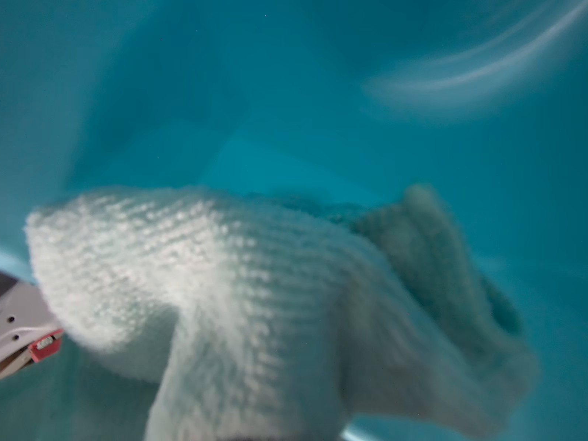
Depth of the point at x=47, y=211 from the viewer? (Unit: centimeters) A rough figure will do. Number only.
5
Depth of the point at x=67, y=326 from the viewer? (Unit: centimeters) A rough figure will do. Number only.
6
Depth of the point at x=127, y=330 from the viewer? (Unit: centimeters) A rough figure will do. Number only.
6
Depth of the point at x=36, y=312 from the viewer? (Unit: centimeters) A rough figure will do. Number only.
23
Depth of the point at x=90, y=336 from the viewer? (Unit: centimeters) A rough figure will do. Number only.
6
